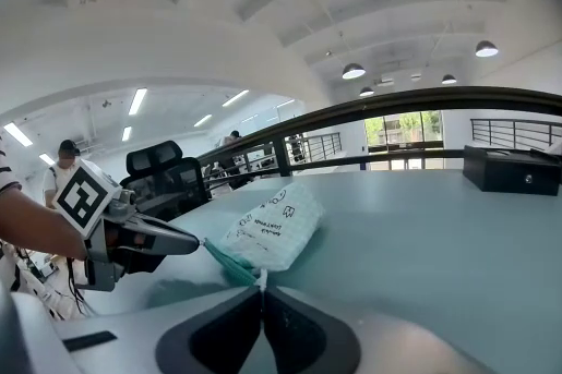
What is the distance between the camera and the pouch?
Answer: Around 22.2 cm
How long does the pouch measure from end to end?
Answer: Around 15.5 cm
